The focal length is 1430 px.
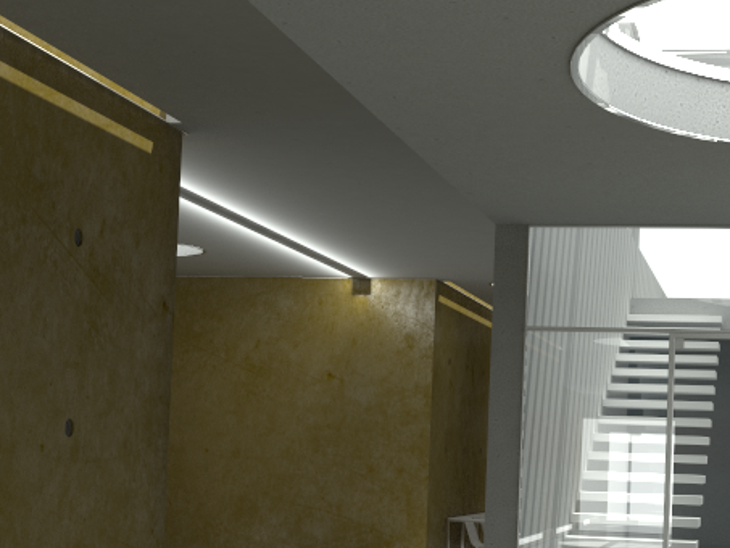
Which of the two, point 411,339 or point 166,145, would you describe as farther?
point 411,339

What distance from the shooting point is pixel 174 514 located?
16.1m

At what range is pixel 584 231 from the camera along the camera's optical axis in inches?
315

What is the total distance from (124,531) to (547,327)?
8.74 ft

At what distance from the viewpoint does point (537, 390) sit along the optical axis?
796 cm

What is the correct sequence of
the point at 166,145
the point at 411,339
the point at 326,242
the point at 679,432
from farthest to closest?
the point at 411,339 → the point at 326,242 → the point at 166,145 → the point at 679,432

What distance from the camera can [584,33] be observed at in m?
4.47

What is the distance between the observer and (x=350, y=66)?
5024mm

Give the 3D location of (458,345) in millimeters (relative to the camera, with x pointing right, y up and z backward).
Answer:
(1097, -841, -16724)

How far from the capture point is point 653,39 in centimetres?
542

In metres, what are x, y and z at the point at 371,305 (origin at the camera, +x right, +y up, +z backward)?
(0.08, -0.35, -15.75)

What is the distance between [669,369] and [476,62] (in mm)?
3355

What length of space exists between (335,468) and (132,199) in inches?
306

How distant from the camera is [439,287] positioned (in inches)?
620

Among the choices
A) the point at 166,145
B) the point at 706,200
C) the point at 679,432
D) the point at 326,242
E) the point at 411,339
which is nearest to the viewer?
the point at 706,200

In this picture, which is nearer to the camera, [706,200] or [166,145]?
[706,200]

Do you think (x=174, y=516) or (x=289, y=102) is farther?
(x=174, y=516)

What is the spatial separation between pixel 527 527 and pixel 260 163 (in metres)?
3.33

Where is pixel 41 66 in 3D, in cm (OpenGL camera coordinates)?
(-159, 101, -735)

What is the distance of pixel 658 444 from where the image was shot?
7735 mm

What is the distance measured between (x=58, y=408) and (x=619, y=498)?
3.03m

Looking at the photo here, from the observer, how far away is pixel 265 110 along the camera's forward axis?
8.32 metres

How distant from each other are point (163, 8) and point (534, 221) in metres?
2.49
